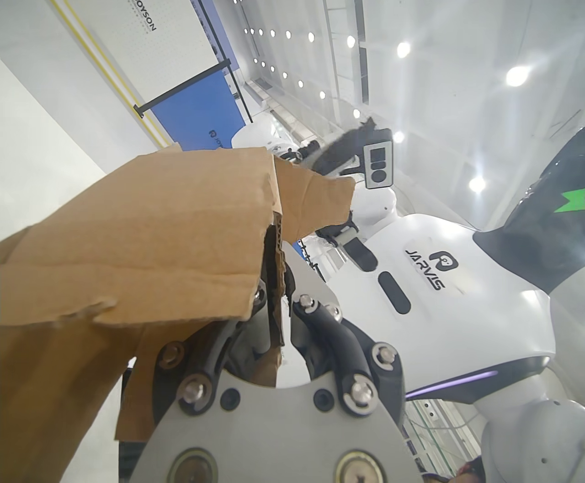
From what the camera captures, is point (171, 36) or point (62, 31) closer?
point (62, 31)

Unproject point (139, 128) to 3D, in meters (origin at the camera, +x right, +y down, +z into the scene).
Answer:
(-1.510, -1.260, 2.277)

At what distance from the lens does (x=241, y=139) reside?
323 millimetres

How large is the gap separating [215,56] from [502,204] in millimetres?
4817

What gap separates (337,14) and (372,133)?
5786 mm

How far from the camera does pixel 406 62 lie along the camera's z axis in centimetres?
356.0

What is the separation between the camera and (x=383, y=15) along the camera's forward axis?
11.043ft

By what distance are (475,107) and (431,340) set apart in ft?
15.058

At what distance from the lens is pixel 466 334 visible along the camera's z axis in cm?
24.9

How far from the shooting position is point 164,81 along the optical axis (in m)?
2.233

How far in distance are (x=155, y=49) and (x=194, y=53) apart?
0.372 meters

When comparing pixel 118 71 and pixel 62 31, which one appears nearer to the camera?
pixel 62 31

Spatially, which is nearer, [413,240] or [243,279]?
[243,279]

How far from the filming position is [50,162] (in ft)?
1.216

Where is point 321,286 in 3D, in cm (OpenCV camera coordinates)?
(1.9, 1.9, 9.9)

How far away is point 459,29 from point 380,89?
5.326 feet

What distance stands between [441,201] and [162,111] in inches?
199.91

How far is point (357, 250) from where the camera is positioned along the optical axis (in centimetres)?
23.9

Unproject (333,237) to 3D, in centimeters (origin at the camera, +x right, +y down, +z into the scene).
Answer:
(6.0, -0.9, 24.6)

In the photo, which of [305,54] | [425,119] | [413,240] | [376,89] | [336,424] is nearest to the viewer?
[336,424]

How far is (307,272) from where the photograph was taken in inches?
4.17

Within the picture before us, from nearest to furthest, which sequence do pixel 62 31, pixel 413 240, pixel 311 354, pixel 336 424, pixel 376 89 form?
pixel 336 424, pixel 311 354, pixel 413 240, pixel 62 31, pixel 376 89

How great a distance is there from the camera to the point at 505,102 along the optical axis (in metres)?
2.759
